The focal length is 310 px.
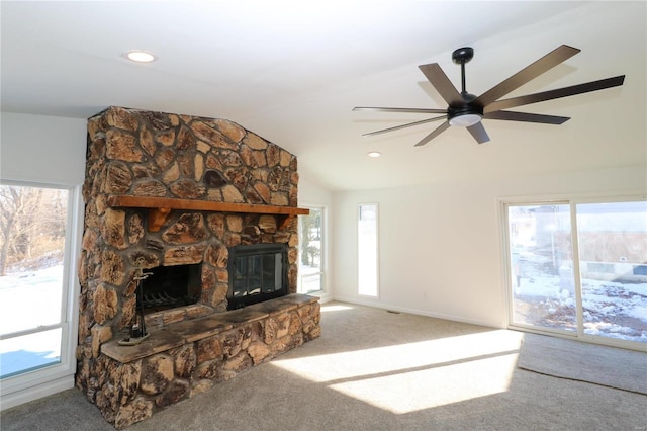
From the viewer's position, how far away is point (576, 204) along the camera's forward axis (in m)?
4.22

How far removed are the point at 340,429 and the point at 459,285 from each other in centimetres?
339

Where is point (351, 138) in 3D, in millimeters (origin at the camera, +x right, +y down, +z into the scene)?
(349, -972, 3926)

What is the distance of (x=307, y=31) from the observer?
1818 millimetres

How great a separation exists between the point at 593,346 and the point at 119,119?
19.3 ft

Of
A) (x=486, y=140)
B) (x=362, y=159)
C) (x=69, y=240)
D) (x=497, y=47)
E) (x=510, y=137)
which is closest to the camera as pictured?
(x=497, y=47)

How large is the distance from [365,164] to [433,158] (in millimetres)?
986

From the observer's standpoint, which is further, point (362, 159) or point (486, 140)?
point (362, 159)

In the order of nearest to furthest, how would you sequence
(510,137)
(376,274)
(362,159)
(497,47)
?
(497,47) < (510,137) < (362,159) < (376,274)

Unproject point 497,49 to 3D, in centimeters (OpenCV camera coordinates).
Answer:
(119, -114, 214)

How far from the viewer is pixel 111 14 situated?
1548 millimetres

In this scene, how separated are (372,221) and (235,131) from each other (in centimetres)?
324

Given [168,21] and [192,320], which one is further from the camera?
[192,320]

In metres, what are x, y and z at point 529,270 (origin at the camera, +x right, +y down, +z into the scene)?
(3.01, 0.81, 4.57)

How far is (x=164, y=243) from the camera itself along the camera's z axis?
306cm

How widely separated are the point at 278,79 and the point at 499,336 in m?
4.29

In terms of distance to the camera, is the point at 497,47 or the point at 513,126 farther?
the point at 513,126

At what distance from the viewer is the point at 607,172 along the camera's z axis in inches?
158

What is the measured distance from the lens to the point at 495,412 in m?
2.53

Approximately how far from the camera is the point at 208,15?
1620mm

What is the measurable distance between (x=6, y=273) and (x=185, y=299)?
58.5 inches

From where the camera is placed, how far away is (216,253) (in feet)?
11.4

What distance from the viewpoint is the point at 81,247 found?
2980mm
